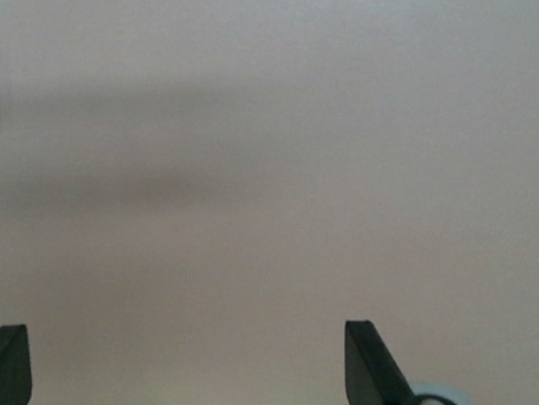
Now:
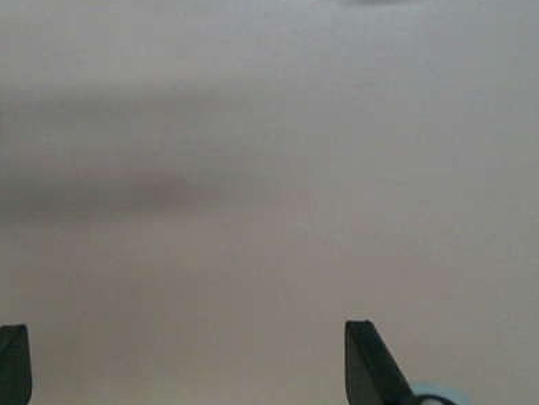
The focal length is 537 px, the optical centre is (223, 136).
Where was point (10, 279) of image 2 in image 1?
[20, 254]
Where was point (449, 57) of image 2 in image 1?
[443, 40]
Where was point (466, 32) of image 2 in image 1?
[459, 16]
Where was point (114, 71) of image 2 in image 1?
[121, 52]
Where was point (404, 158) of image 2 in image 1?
[399, 138]
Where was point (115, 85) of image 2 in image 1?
[122, 66]
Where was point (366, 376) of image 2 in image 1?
on the gripper
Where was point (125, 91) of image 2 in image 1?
[131, 73]
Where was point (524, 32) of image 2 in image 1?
[515, 17]
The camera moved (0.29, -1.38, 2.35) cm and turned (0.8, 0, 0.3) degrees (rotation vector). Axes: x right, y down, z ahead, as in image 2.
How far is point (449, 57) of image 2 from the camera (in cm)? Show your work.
Match in image 1: (443, 40)
Lens distortion: small
With the camera's turn undone = (443, 40) rotated by (-0.8, 0, -0.3) degrees = (442, 47)
Disparity in y = 47 - 57 = -10 px
Pixels from centre = 47 - 136 = -89 px
Depth = (focal length × move down - pixels from centre × move ahead) / disparity = (537 × (-1.38) - (-89) × 2.35) / (-10) = (-741.06 - (-209.15)) / (-10) = -531.91 / (-10) = 53.2 cm
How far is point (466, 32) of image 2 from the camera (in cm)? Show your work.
Match in image 1: (459, 16)
Lens distortion: small
With the camera's turn undone = (459, 16) rotated by (-0.8, 0, -0.3) degrees = (458, 23)
Disparity in y = 23 - 32 = -9 px, too small to triangulate
Estimated depth ≈ 52.8 cm
